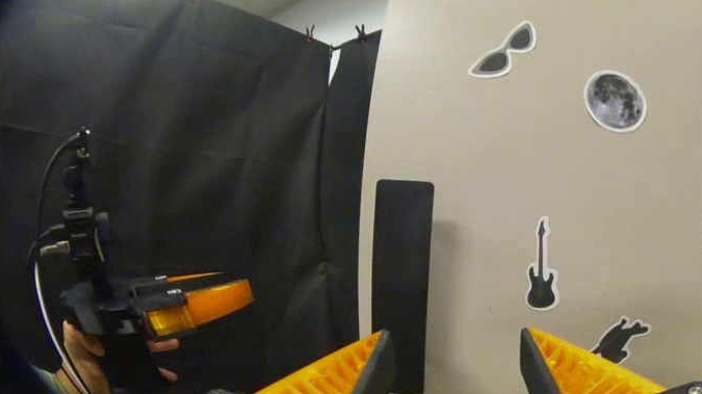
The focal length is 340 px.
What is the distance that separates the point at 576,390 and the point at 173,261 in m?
0.994

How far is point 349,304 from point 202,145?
2.301 feet

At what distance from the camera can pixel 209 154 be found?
38.91 inches

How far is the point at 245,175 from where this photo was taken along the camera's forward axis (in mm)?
935

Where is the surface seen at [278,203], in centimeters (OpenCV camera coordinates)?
(-19.2, 1.9, 86.2)

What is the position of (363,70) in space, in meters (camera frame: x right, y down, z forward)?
(0.016, -0.359, 0.791)

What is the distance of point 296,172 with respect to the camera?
838 millimetres

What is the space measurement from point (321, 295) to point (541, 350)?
2.343 feet

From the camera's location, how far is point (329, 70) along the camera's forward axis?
0.856 meters

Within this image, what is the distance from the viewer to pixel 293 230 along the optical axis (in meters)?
0.826

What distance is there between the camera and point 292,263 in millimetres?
821

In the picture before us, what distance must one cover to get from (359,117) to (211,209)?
1.781 feet

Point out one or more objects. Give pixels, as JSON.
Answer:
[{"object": "door", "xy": [618, 215]}]

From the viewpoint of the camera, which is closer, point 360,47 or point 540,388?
point 540,388

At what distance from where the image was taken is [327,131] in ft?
2.643

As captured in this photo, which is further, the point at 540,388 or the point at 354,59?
the point at 354,59

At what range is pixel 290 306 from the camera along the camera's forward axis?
83.0 cm

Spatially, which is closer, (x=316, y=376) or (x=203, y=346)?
(x=316, y=376)
